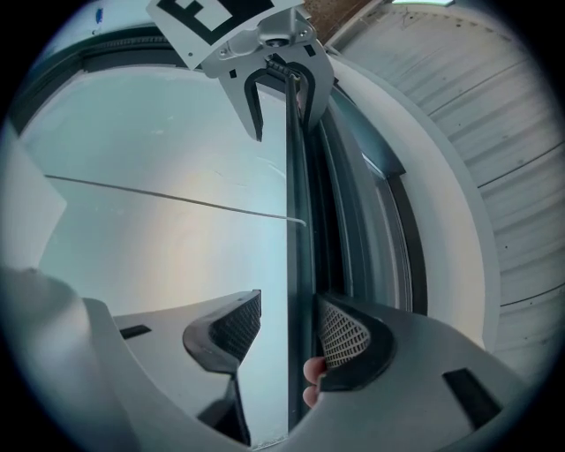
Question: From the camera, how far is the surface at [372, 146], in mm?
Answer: Approximately 478 mm.

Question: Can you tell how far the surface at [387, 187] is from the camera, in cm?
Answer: Approximately 64.4 cm.

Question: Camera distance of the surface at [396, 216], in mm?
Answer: Approximately 587 mm.

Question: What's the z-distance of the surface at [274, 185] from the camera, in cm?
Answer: Approximately 20.6 cm.

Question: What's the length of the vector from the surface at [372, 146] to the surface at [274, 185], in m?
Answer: Approximately 0.571 m.

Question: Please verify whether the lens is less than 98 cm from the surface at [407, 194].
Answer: Yes.

